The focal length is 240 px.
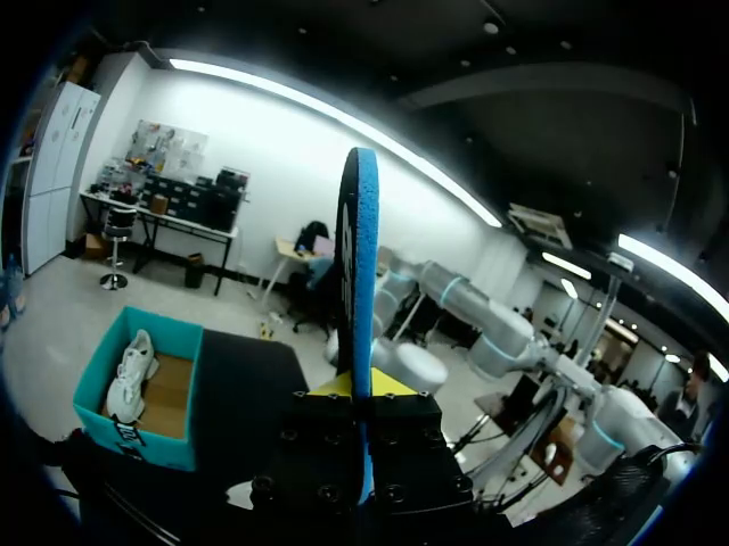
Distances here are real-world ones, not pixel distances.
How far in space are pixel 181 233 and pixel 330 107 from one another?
2.328 metres

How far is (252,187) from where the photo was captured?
8.177 feet

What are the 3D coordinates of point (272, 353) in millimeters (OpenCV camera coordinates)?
(-372, 299, 887)

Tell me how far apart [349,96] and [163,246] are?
297.9 cm

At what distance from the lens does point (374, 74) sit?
2.214 m

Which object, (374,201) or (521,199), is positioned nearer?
(374,201)

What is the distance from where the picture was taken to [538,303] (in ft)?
18.125

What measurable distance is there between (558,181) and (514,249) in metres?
2.023

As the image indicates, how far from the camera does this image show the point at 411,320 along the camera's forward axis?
11.308ft

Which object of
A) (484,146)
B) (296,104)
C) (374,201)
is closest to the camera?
(374,201)

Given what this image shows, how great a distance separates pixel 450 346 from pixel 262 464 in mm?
4111

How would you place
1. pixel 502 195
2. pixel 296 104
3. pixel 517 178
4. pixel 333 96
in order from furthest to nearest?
pixel 502 195
pixel 517 178
pixel 296 104
pixel 333 96

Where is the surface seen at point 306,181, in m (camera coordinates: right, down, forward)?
(-0.729, -1.220, 2.775)

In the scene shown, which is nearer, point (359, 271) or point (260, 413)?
point (359, 271)

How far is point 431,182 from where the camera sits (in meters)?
3.594

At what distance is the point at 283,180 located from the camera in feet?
8.629

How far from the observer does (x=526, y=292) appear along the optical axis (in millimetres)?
5553

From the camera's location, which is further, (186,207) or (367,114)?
(367,114)

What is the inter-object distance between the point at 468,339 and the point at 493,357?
4127 mm

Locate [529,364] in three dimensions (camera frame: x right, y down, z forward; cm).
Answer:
(54.4, 28.5, 62.8)

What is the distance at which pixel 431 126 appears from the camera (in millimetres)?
2824

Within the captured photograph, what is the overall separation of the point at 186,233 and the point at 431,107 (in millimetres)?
3596

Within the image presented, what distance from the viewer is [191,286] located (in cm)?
221.0
